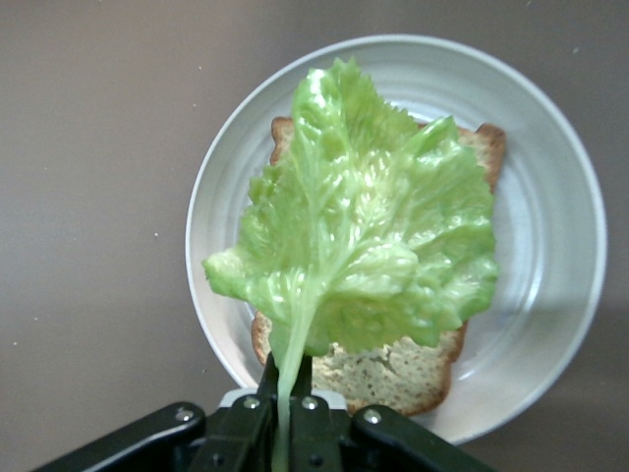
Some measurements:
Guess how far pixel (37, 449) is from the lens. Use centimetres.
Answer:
approx. 26.8 centimetres
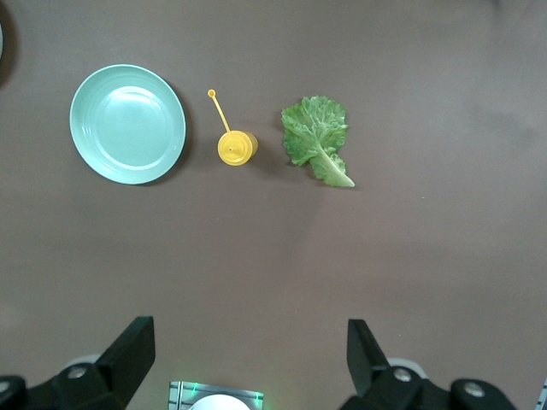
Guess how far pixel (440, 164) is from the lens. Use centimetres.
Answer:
approx. 59.2 centimetres
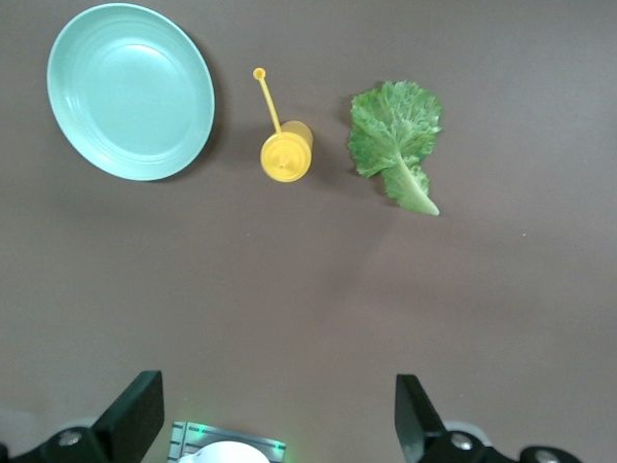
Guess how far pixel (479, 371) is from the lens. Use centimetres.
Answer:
approx. 61.8 centimetres
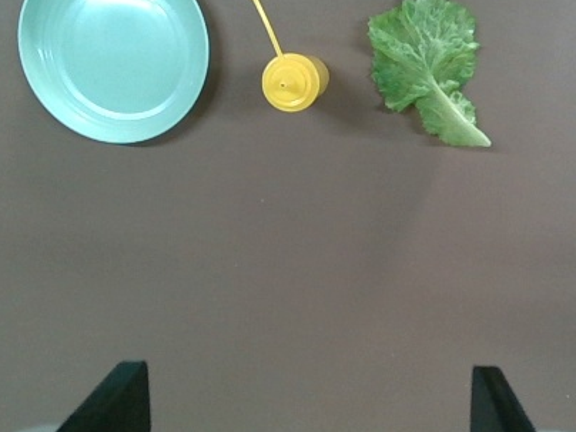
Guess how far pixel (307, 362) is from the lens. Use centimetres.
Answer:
approx. 66.9 centimetres
